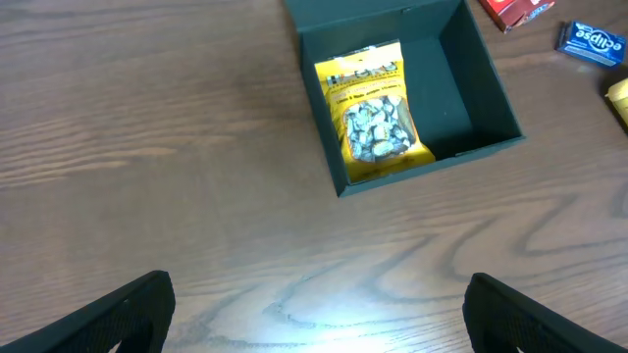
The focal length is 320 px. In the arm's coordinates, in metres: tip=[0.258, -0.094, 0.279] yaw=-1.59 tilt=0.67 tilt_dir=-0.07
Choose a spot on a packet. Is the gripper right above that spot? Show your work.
Packet: pixel (371, 116)
Where the gripper would land: (305, 257)
Error right in the picture ≈ 0.075 m
Error up in the picture ≈ 0.164 m
Picture right, in the arm's axes = (cos(yaw), sin(yaw)) = (cos(-1.59), sin(-1.59)) = (-0.019, -1.000)
Picture up, in the arm's axes = (-sin(yaw), cos(yaw)) = (1.000, -0.019)
Move = error right * picture right + error up * picture up = 0.075 * (-0.019, -1.000) + 0.164 * (1.000, -0.019) = (0.163, -0.078) m
Target = tip + move = (0.258, -0.094) + (0.163, -0.078) = (0.421, -0.172) m
Length of the move = sqrt(0.163^2 + (-0.078)^2) = 0.181 m
Lined up (within 0.02 m)? 0.181 >= 0.02, so no
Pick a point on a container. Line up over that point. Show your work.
Container: pixel (451, 98)
Where the gripper would land: (305, 257)
Error right in the picture ≈ 0.189 m
Error up in the picture ≈ 0.206 m
Picture right, in the arm's axes = (cos(yaw), sin(yaw)) = (cos(-1.59), sin(-1.59)) = (-0.019, -1.000)
Picture up, in the arm's axes = (-sin(yaw), cos(yaw)) = (1.000, -0.019)
Move = error right * picture right + error up * picture up = 0.189 * (-0.019, -1.000) + 0.206 * (1.000, -0.019) = (0.202, -0.193) m
Target = tip + move = (0.258, -0.094) + (0.202, -0.193) = (0.460, -0.287) m
Length of the move = sqrt(0.202^2 + (-0.193)^2) = 0.279 m
Lined up already (within 0.02 m)? 0.279 >= 0.02, so no
